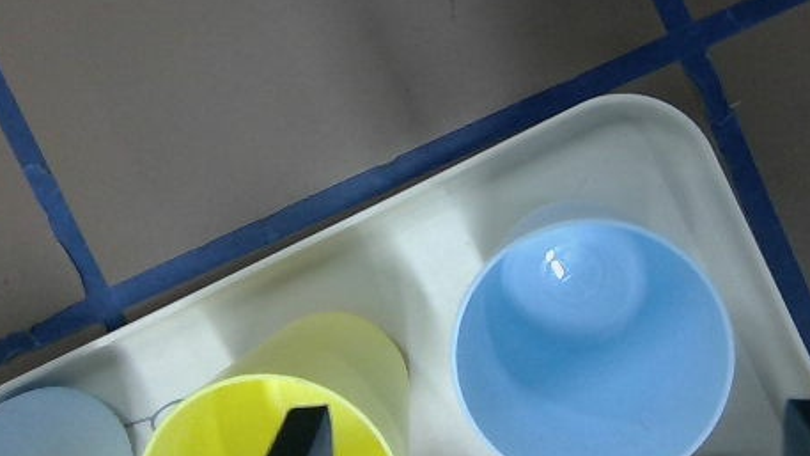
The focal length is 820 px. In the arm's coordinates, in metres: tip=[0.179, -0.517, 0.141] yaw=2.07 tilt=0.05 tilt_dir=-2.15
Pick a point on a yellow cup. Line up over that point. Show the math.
Yellow cup: pixel (334, 361)
Going straight down, the gripper lands at: (537, 265)
Error right in the image ≈ -0.063 m
Error up in the image ≈ -0.016 m
Image right, in the arm's axes = (cos(yaw), sin(yaw)) = (cos(2.07), sin(2.07)) = (-0.479, 0.878)
Image up, in the arm's axes = (-sin(yaw), cos(yaw)) = (-0.878, -0.479)
Move = error right × image right + error up × image up = -0.063 × (-0.479, 0.878) + (-0.016) × (-0.878, -0.479) = (0.044, -0.048) m
New position = tip + move = (0.179, -0.517) + (0.044, -0.048) = (0.223, -0.565) m
Length of the move = √(0.044² + (-0.048)²) = 0.065 m
Already lined up (within 0.02 m)? 0.065 ≥ 0.02, so no
